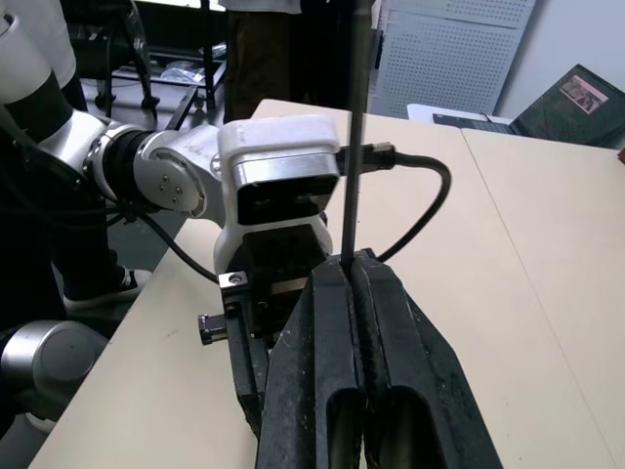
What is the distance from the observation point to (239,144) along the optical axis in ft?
0.451

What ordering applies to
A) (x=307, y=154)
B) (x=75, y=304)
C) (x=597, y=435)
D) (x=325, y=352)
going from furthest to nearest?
(x=75, y=304) → (x=597, y=435) → (x=307, y=154) → (x=325, y=352)

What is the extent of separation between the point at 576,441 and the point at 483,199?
30.9 cm

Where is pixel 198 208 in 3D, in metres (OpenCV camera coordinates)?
(-0.076, -0.018, 0.271)

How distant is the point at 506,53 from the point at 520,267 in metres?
0.967

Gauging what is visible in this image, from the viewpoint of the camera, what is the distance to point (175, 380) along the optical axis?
0.934ft

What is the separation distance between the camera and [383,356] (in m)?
0.063

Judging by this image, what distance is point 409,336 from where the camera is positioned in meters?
0.066

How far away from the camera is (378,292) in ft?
0.245

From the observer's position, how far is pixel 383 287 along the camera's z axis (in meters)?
0.076

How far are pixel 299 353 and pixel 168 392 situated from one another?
253mm

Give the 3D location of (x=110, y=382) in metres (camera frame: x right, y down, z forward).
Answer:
(-0.142, 0.108, 0.276)

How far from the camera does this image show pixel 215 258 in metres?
0.196

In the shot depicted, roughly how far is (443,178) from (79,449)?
28.1 cm

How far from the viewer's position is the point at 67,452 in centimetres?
24.0

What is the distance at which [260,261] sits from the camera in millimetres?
171

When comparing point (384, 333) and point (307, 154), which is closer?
point (384, 333)

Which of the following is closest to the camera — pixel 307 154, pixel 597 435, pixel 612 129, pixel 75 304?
pixel 307 154

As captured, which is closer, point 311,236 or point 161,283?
point 311,236

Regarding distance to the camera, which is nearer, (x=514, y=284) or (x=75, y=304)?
(x=514, y=284)

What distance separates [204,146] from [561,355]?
13.77 inches

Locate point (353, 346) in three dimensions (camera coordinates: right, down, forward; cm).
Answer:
(0.8, 1.9, 6.5)

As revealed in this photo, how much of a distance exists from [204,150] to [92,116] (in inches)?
5.07
